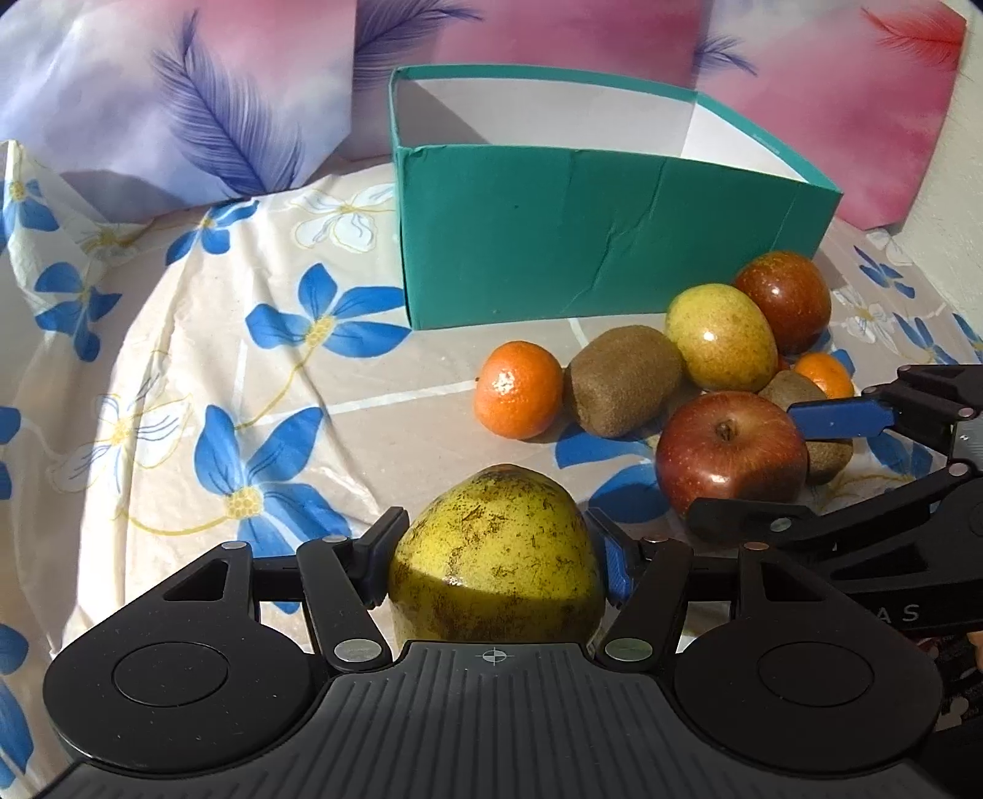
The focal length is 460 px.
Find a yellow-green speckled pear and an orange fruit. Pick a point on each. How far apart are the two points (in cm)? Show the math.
Yellow-green speckled pear: at (496, 562), depth ≈ 9.5 cm
Orange fruit: at (520, 381), depth ≈ 18.9 cm
Difference across the image ≈ 4.5 cm
Depth difference = 18.9 − 9.5 = 9.4 cm
Total distance = √(difference across the image² + depth difference²) = √(4.5² + 9.4²) = 10.4 cm
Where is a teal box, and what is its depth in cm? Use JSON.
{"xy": [554, 192], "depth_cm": 19.7}
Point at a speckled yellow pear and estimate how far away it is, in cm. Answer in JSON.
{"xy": [722, 334], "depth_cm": 20.8}
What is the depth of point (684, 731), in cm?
4.3
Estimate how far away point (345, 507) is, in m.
0.191
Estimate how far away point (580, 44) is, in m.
0.376
